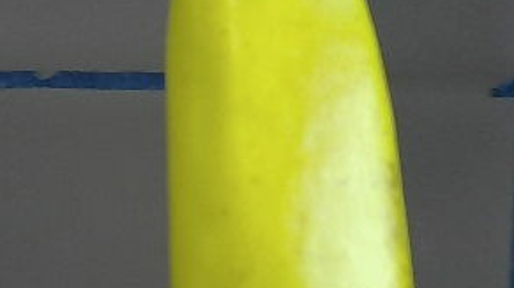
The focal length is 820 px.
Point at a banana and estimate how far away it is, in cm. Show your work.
Position in the image: (288, 234)
Endpoints: (172, 224), (403, 211)
Size in the image = √((403 − 172)² + (224 − 211)²) = 231 px
Actual size ≈ 3.4 cm
Distance from the camera = focal length × actual size ÷ size in the image = 820 × 3.4 ÷ 231 = 12.1 cm
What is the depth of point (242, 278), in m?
0.112
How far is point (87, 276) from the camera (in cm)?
44.3
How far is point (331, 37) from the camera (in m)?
0.122
